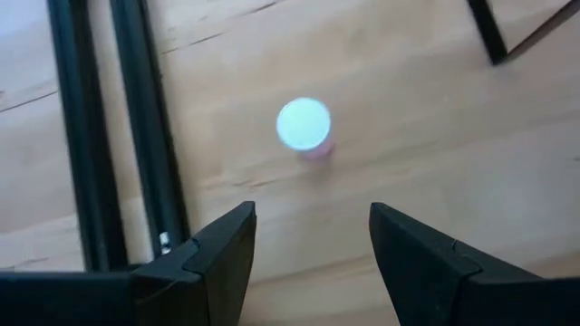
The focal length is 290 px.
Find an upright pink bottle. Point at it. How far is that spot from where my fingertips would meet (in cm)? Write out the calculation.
Where the fingertips would meet: pixel (319, 216), depth ≈ 11.0 cm
Upright pink bottle: pixel (304, 127), depth ≈ 14.5 cm
Forward = object depth - fingertip depth = 14.5 - 11.0 = 3.5 cm
Right of the fingertips ≈ -0.4 cm
Down from the fingertips ≈ -3.8 cm
Distance = √(forward² + right² + down²) = √(3.5² + (-0.4)² + (-3.8)²) = 5.2 cm
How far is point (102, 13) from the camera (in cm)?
24.4
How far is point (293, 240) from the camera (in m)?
0.203
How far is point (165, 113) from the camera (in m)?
0.223
